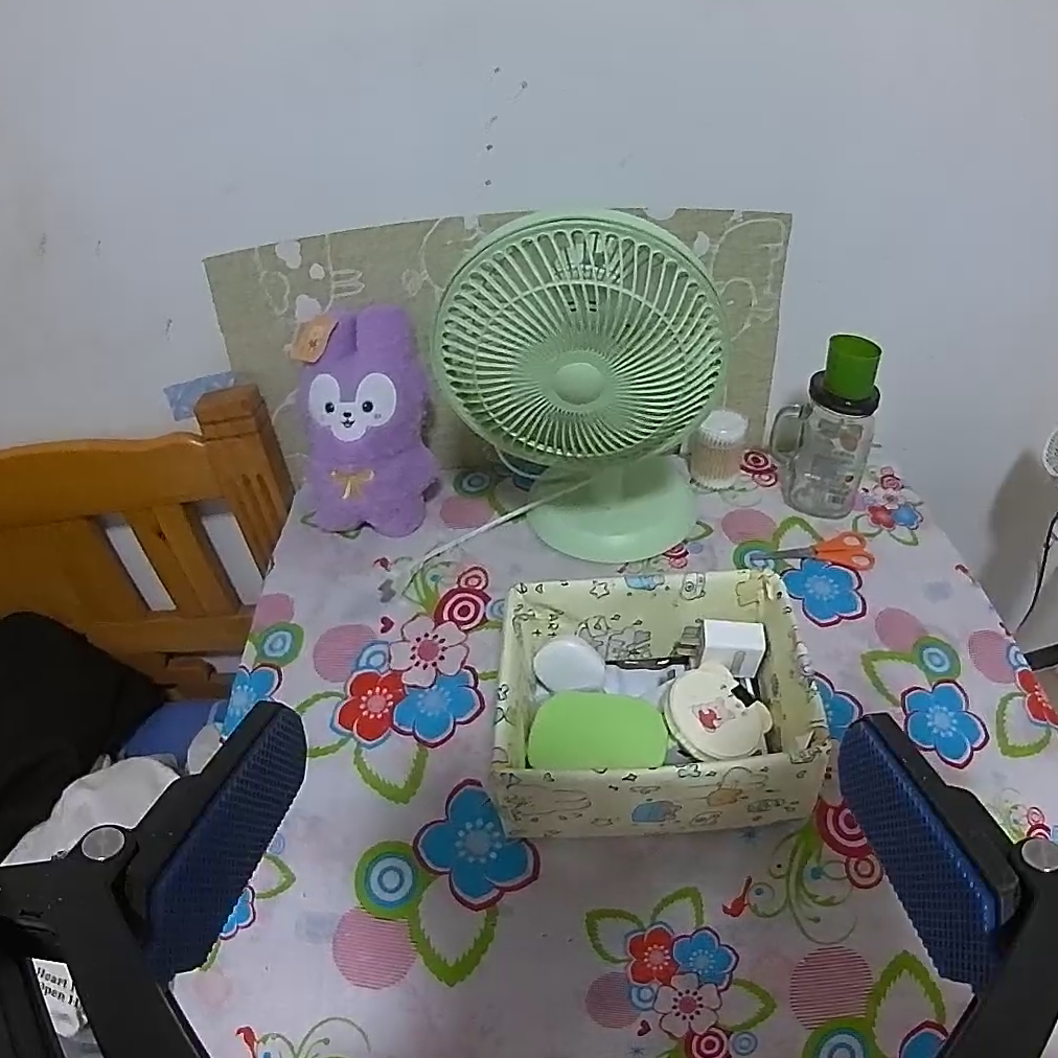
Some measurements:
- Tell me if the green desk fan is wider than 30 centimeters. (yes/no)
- no
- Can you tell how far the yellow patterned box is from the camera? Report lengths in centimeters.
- about 46.4 centimeters
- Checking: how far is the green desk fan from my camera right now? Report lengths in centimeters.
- about 41.2 centimeters
